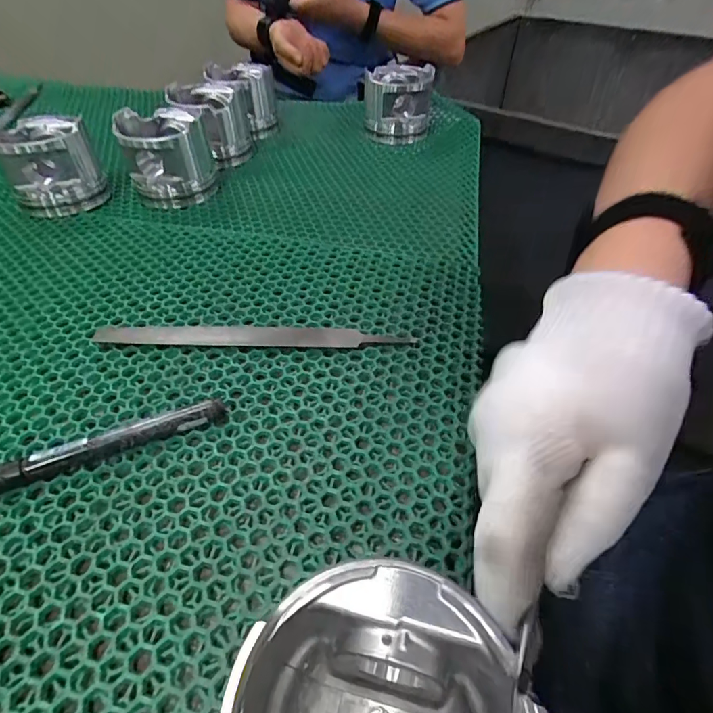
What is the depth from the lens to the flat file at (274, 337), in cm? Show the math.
Edges: (92, 337), (412, 337)
Physical size parallel to the image plane ≈ 24.5 cm
Apparent size = 412 - 92 = 320 px
Focal length ≈ 440 px
Depth = focal length * physical size / apparent size = 440 * 24.5 / 320 = 33.7 cm
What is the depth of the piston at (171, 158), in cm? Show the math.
Edges: (113, 114), (217, 189)
Physical size parallel to the image plane ≈ 14.6 cm
Apparent size = sqrt((217 - 113)^2 + (189 - 114)^2) = 128 px
Depth = focal length * physical size / apparent size = 440 * 14.6 / 128 = 50.2 cm
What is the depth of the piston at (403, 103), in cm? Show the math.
Edges: (394, 61), (394, 144)
Physical size parallel to the image plane ≈ 11.7 cm
Apparent size = 144 - 61 = 83 px
Depth = focal length * physical size / apparent size = 440 * 11.7 / 83 = 62.0 cm
